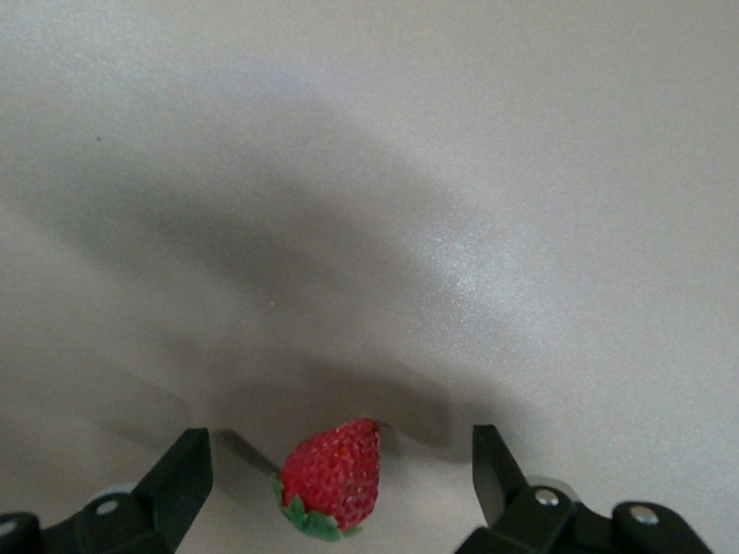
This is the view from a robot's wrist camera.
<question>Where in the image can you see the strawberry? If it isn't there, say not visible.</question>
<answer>(334,474)</answer>
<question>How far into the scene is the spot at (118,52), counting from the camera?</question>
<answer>Estimated at 135 millimetres.</answer>
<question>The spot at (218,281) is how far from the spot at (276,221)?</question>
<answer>About 27 millimetres, straight-line.</answer>
